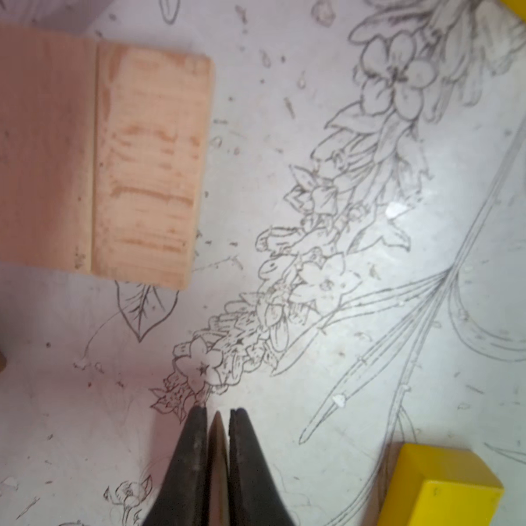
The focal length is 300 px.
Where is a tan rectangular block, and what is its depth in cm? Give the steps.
Position in the image: (156, 86)
Endpoints: (96, 160), (202, 172)
Span in pixels = √((202 − 96)² + (172 − 160)²) = 107 px
Real span ≈ 2.9 cm
Depth = focal length × real span ÷ span in pixels = 300 × 2.9 ÷ 107 = 8.1 cm
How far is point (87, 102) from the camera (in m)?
0.08
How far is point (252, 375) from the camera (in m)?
0.11
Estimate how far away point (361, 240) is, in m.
0.10
